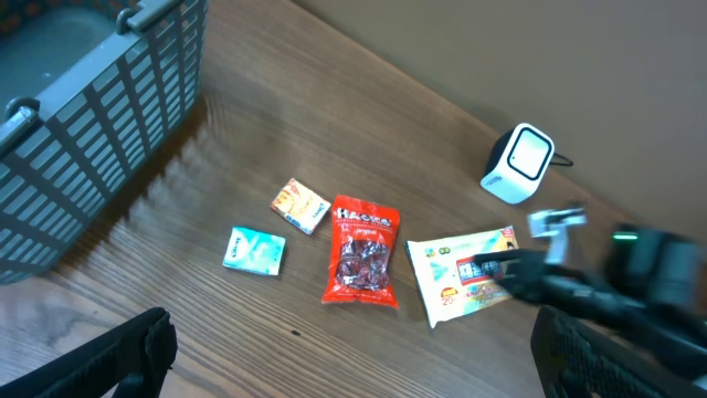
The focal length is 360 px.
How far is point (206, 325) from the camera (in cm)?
46.3
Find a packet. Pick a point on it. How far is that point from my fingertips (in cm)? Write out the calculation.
Where the fingertips would meet: pixel (350, 326), depth ≈ 9.5 cm
Packet: pixel (365, 221), depth ≈ 55.0 cm
Forward = object depth - fingertip depth = 55.0 - 9.5 = 45.5 cm
Right of the fingertips ≈ 1.8 cm
Down from the fingertips ≈ 0.0 cm
Distance = √(forward² + right² + down²) = √(45.5² + 1.8² + 0.0²) = 45.5 cm
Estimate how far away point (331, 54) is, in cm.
67.1
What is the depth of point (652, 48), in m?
0.508
